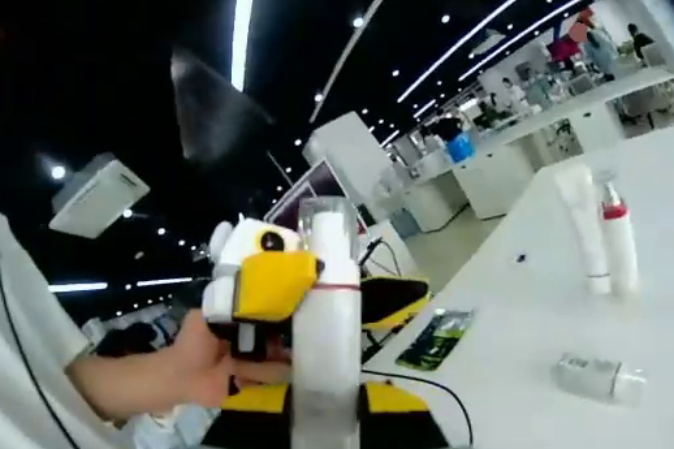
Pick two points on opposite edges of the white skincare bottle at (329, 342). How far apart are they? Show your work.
True size ≈ 2.7 cm
Endpoints: (292, 342), (359, 342)
Size in the image = 359 − 292 = 67 px
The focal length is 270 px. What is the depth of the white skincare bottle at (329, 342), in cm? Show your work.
Distance from the camera = focal length × true size / size in the image = 270 × 2.7 / 67 = 10.9 cm
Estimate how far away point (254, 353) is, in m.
0.193
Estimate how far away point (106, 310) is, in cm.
437.0
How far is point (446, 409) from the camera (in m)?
0.301
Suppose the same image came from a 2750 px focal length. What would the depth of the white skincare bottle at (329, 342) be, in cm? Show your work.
Distance from the camera = focal length × true size / size in the image = 2750 × 2.7 / 67 = 110.8 cm
